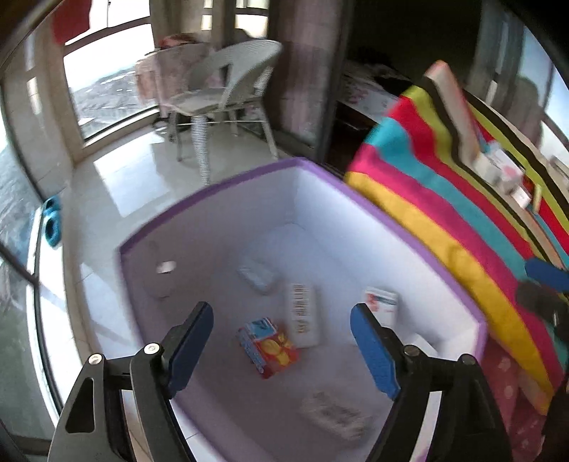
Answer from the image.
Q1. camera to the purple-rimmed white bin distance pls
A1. Estimated at 22.3 cm.

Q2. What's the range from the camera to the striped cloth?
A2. It's about 16.7 cm away.

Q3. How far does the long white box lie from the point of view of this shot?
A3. Roughly 23.5 cm from the viewpoint.

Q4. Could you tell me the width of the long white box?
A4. It measures about 3.7 cm.

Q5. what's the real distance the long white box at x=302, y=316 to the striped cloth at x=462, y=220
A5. Straight line: 20.5 cm.

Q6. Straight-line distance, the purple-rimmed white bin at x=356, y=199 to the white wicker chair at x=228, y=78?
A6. Close to 137.0 cm.

